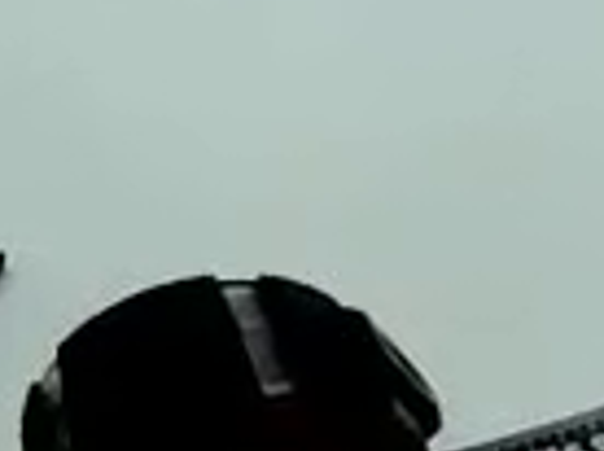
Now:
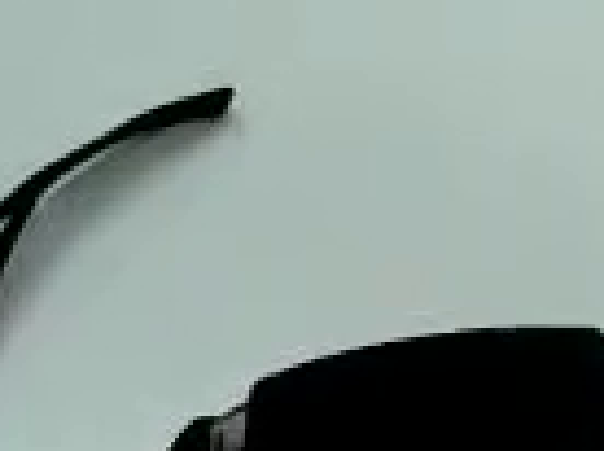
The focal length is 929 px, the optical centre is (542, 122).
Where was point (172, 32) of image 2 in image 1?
out of view
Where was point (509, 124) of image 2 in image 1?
[201, 227]
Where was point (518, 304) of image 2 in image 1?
hidden
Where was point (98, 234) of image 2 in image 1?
out of view
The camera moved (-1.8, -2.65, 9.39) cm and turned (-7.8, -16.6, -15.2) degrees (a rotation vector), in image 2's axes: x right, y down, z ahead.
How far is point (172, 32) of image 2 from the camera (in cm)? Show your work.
In image 1: out of view, so can't triangulate
Depth by eye ~ 23.1 cm
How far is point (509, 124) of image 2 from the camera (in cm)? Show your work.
In image 1: (201, 227)
Lens distortion: too large to triangulate
Depth by eye ~ 22.4 cm
